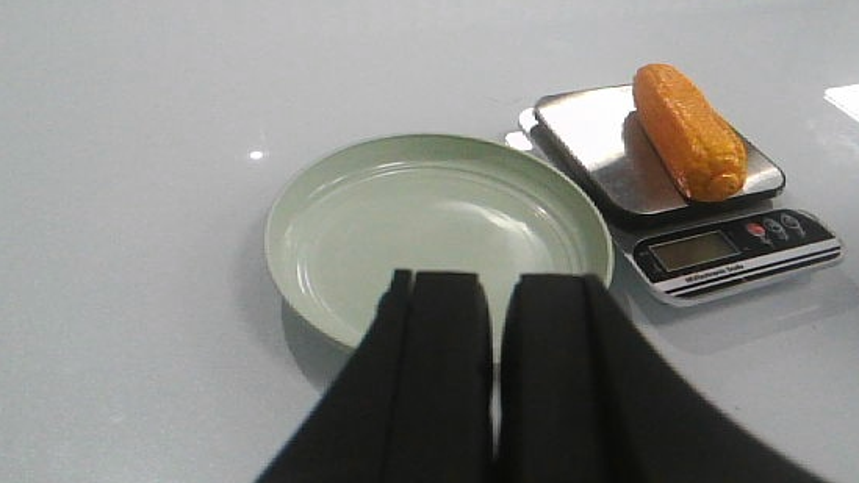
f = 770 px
Q: is the scale at pixel 697,252 left or right of the plate at pixel 423,202 in this picture?
A: right
Q: Which way along the image's horizontal axis does the corn need to go to meet the plate at pixel 423,202? Reply with left or right.
A: left
Q: Robot gripper fingers open to 20 mm: is the corn narrow enough to fit between them? True or false?
A: False
Q: To be placed on the corn, does the scale at pixel 697,252 have to go down or up in the frame?
A: up
